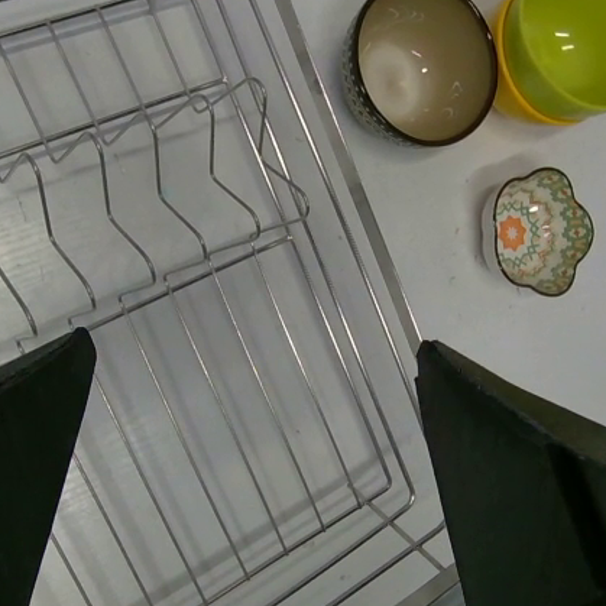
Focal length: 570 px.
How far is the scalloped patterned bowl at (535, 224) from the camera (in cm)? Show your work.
Actual size: about 9.2 cm
Opposite edges: (511, 281), (564, 173)
Apparent size = sqrt((564 - 511)^2 + (281 - 173)^2) = 120 px
Depth = focal length * actual size / apparent size = 570 * 9.2 / 120 = 43.7 cm
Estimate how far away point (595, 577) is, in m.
0.066
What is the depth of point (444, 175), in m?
0.446
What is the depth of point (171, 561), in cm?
37.4
